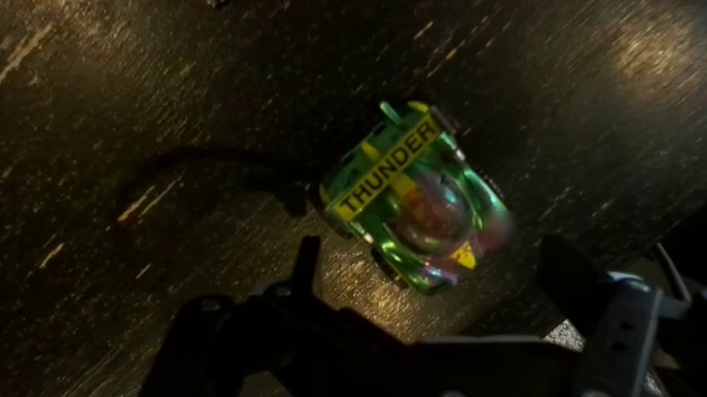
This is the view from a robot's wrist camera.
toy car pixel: (408, 193)
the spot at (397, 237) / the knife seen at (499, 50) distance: Not found
